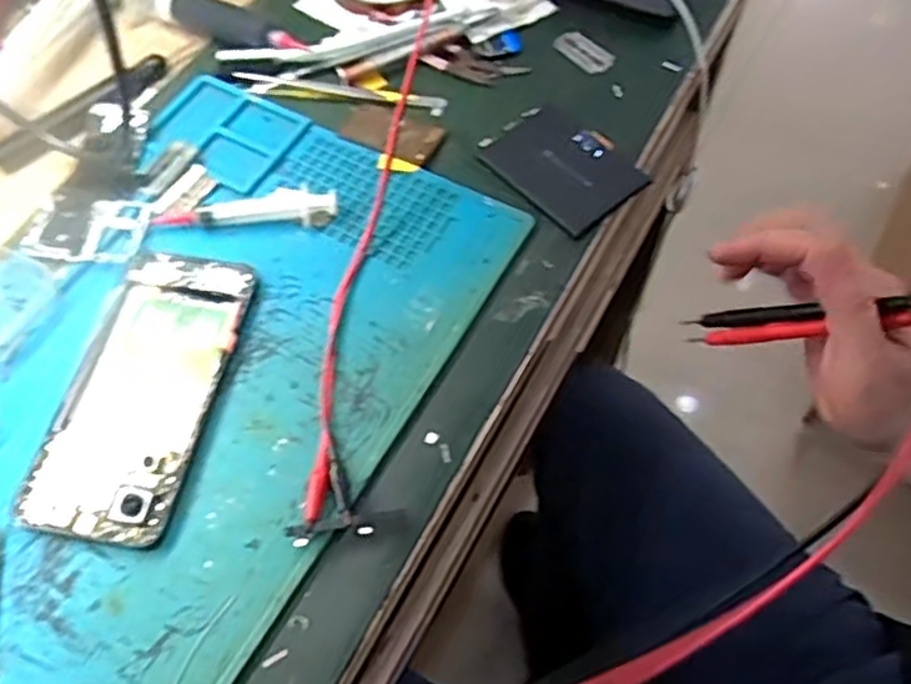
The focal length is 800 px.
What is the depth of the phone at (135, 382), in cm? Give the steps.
Edge pixels: (195, 256), (83, 540)
Actual span across the line of sight ≈ 15.7 cm
Span in pixels = √((195 − 83)² + (540 − 256)²) = 305 px
Distance from the camera = focal length × actual span / span in pixels = 800 × 15.7 / 305 = 41.2 cm
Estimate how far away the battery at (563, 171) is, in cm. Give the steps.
Edge pixels: (513, 125), (615, 209)
Actual span across the line of sight ≈ 8.1 cm
Span in pixels = √((615 − 513)² + (209 − 125)²) = 132 px
Distance from the camera = focal length × actual span / span in pixels = 800 × 8.1 / 132 = 49.1 cm
